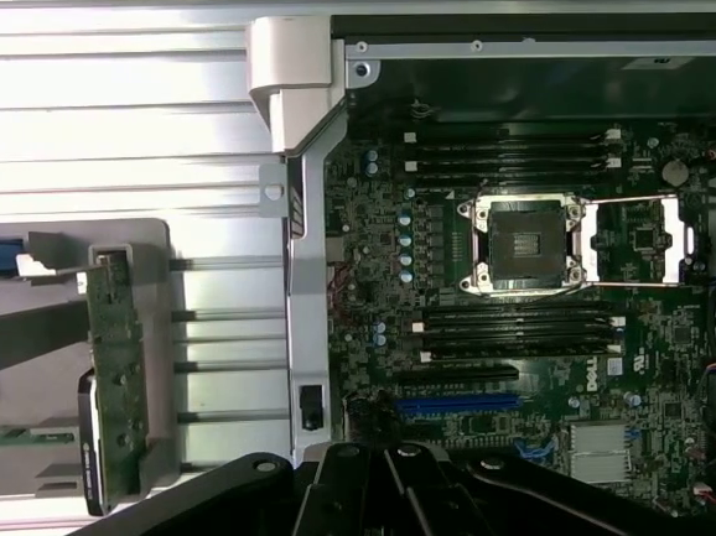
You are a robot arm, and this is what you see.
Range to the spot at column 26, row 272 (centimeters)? I'd say 24.3 cm.
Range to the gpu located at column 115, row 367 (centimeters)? I'd say 31.1 cm.
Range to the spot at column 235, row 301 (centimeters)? I'd say 37.7 cm.
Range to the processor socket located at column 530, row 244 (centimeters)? I'd say 36.5 cm.
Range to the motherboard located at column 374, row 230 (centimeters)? I'd say 36.0 cm.
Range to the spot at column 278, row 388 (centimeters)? I'd say 38.0 cm.
